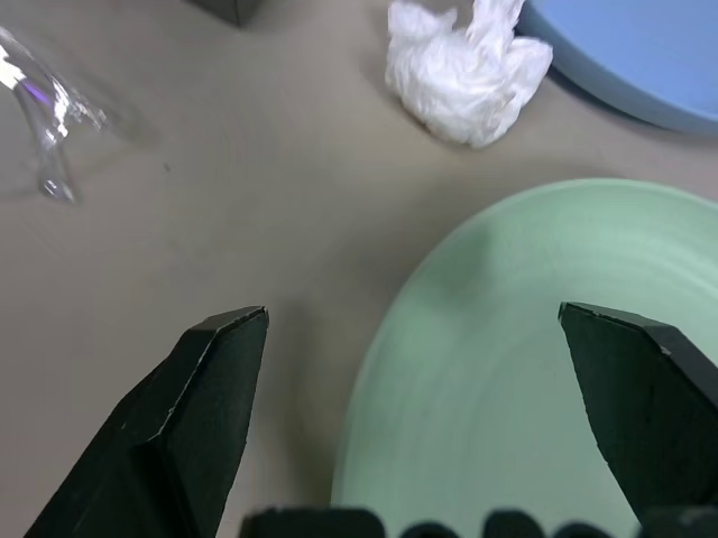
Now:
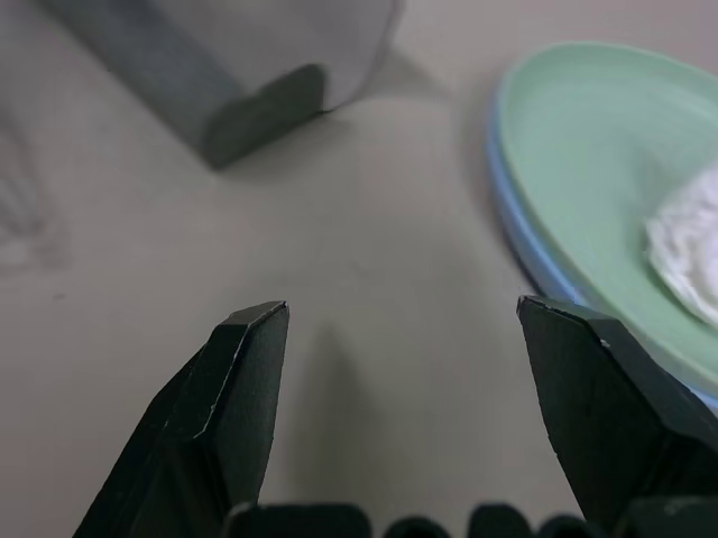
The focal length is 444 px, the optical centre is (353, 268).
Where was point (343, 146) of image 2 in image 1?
out of view
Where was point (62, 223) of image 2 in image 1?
[97, 85]
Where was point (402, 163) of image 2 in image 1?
out of view
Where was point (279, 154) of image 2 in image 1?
out of view
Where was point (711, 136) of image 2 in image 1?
out of view
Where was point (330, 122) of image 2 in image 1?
out of view
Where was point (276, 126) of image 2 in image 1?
out of view
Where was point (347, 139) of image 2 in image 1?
out of view
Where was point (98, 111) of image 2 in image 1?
out of view
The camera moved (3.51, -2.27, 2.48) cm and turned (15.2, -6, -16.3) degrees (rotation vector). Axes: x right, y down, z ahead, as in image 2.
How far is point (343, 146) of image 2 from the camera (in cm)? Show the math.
In image 1: out of view, so can't triangulate
Depth by eye ≈ 16.6 cm
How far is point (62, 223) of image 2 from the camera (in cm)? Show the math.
In image 1: (97, 85)
Lens distortion: small
Without the rotation = (97, 85) rotated by (-15.2, 6, 16.3) degrees = (211, 167)
Shift in x = 211 - 62 = 149 px
Pixels from centre = 211 - 353 = -142 px
Depth = (focal length · move right - pixels from centre · move ahead) / shift = (444 · 3.51 - (-142) · 2.48) / 149 = (1558.44 - (-352.16)) / 149 = 1910.6 / 149 = 12.8 cm
